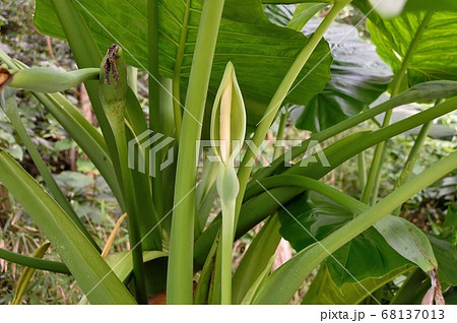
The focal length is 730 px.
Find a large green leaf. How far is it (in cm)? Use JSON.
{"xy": [348, 255], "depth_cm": 124.8}
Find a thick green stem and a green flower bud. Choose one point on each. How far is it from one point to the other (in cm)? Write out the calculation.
Thick green stem: pixel (388, 116), depth ≈ 169.6 cm
Green flower bud: pixel (229, 117), depth ≈ 97.8 cm
Offset across the image ≈ 37.4 cm
Depth offset = 169.6 - 97.8 = 71.8 cm
Distance = √(offset across the image² + depth offset²) = √(37.4² + 71.8²) = 81.0 cm
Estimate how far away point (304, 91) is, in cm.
164.7
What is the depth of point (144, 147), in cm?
130.5
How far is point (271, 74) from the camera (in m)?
1.54
